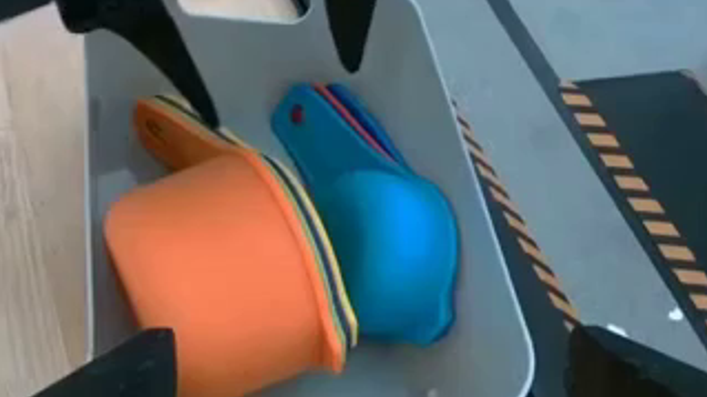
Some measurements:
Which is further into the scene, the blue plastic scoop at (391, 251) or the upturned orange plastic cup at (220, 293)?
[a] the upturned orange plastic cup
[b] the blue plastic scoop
[b]
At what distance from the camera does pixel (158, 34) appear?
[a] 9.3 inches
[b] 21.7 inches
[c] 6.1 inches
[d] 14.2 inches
[a]
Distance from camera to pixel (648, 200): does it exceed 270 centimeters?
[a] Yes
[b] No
[b]
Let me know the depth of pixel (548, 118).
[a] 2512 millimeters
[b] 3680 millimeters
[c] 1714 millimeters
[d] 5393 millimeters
[c]
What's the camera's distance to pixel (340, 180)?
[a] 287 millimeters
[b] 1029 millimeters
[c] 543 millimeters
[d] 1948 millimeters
[a]
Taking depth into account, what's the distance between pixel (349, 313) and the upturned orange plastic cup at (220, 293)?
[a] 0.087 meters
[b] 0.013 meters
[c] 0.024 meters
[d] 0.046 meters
[d]
